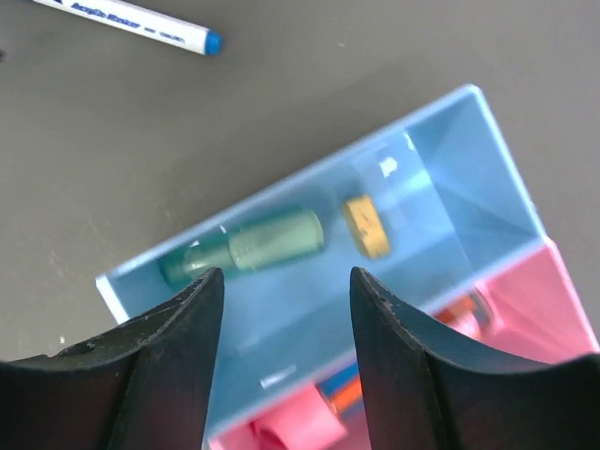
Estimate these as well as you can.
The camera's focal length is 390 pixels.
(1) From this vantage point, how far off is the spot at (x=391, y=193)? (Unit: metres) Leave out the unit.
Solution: 0.226
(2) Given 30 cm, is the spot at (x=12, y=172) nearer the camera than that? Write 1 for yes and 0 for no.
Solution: 1
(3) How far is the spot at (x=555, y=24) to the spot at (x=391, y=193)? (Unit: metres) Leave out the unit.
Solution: 0.148
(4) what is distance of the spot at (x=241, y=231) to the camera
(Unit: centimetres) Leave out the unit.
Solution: 20.3
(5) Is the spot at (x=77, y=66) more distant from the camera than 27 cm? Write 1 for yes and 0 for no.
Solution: 0
